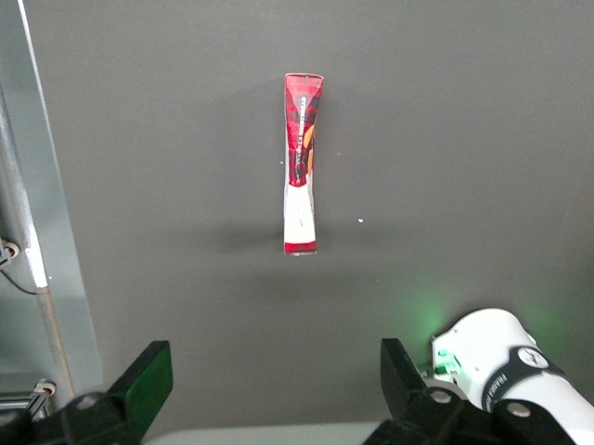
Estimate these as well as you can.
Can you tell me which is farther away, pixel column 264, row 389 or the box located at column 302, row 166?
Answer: pixel column 264, row 389
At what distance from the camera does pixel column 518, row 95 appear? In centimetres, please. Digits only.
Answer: 50.6
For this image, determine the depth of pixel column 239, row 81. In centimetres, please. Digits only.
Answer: 47.4
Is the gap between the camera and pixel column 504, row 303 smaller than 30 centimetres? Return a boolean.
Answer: false
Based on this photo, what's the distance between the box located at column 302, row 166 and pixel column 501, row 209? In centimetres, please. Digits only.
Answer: 35.5
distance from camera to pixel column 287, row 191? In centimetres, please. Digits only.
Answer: 43.2
